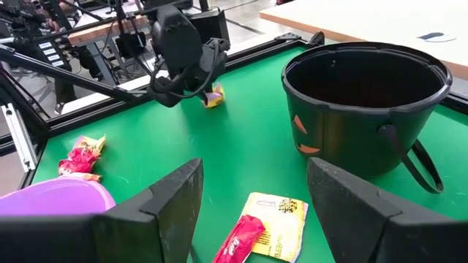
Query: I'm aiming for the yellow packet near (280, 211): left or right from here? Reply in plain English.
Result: I'd say right.
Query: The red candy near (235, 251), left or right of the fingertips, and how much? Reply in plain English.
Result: Should be 0.9 cm to the left.
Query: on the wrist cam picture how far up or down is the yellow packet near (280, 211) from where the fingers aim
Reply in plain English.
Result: Should be 14.5 cm down.
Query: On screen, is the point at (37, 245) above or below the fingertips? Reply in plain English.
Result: In the camera image, the point at (37, 245) is below the fingertips.
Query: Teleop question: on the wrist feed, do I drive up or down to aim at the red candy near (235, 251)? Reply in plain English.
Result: Head down to aim at the red candy near (235, 251).
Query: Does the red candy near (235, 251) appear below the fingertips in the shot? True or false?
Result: True.
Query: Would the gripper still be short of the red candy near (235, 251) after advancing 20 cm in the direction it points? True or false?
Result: false
